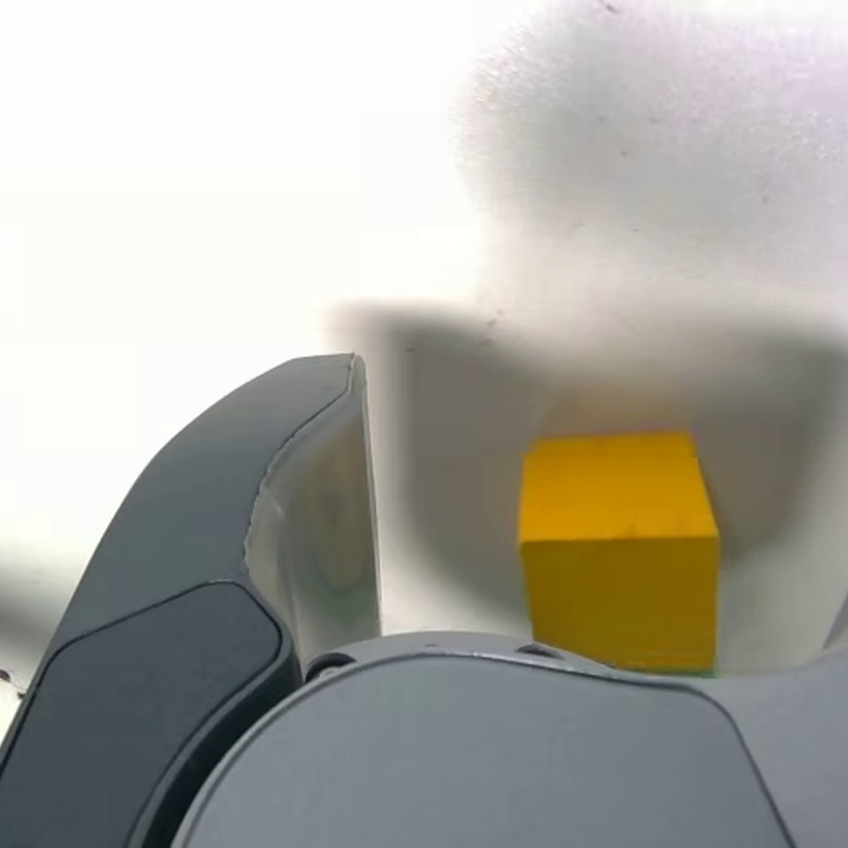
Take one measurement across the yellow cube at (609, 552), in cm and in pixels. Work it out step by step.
Actual size: about 4.1 cm
Opposite edges: (520, 552), (719, 552)
Apparent size = 719 - 520 = 199 px
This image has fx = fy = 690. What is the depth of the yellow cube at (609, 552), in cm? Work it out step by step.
Distance = focal length * actual size / apparent size = 690 * 4.1 / 199 = 14.2 cm
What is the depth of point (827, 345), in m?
0.151
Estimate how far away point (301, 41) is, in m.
0.147
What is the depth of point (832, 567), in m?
0.179
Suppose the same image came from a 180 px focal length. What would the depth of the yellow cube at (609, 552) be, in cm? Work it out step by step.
Distance = focal length * actual size / apparent size = 180 * 4.1 / 199 = 3.7 cm
